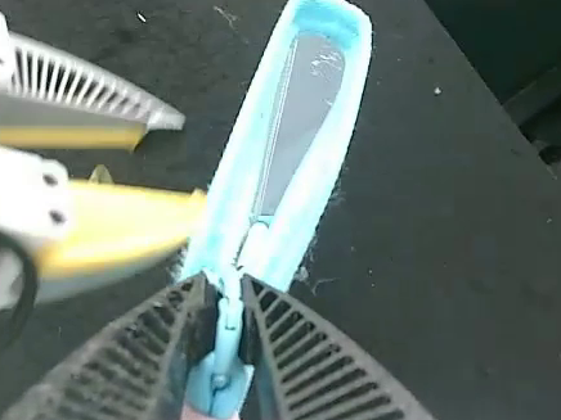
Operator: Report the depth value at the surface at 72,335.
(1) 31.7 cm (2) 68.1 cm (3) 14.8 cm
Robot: 1
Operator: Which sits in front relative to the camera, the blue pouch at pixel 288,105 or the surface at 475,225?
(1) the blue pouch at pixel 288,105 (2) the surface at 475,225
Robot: 1
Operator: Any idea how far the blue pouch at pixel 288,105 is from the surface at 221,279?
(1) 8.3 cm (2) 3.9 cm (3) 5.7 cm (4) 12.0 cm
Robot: 3
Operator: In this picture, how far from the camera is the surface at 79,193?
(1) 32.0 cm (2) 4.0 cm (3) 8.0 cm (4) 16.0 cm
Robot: 4
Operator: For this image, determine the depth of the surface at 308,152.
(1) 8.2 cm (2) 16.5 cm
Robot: 2
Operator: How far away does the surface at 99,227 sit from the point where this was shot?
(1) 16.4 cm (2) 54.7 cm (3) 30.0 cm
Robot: 1
